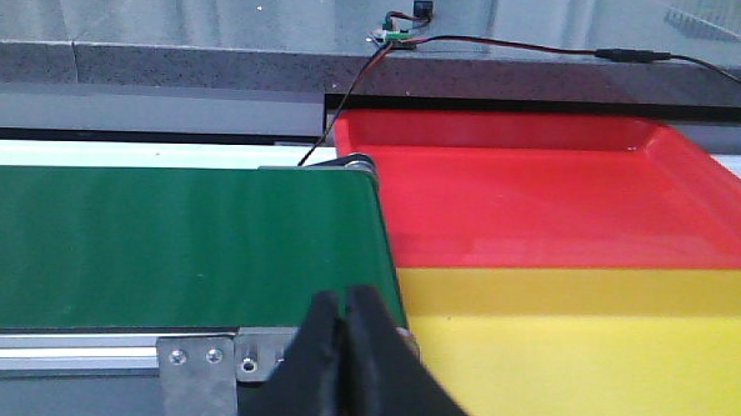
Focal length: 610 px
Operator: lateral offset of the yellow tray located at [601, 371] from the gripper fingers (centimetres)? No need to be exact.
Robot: Probably 14 cm to the right.
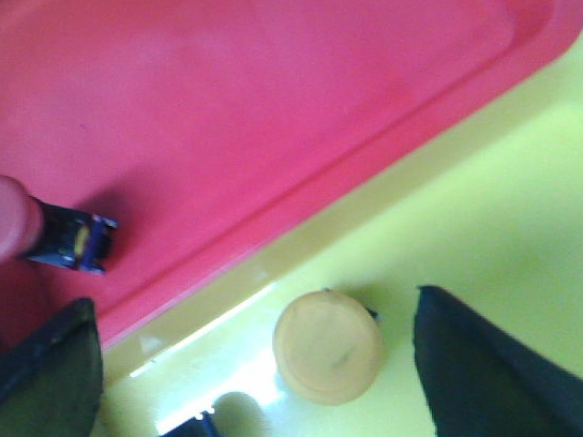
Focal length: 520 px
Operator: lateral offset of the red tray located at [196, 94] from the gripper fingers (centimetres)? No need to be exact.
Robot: Probably 3 cm to the left.
